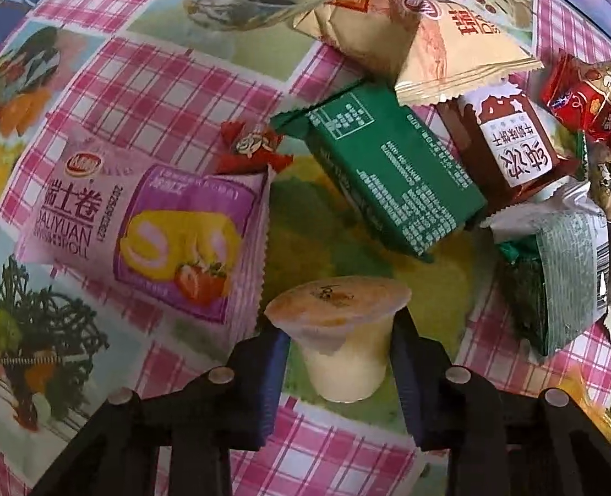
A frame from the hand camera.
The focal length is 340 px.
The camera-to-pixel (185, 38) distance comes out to 15 centimeters.
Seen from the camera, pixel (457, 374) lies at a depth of 7 centimeters.
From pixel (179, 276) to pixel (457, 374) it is 8 centimeters.
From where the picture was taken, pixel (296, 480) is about 12 centimeters away.
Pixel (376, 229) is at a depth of 13 centimeters.
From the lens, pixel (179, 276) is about 10 centimeters away.
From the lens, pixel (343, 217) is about 14 centimeters away.
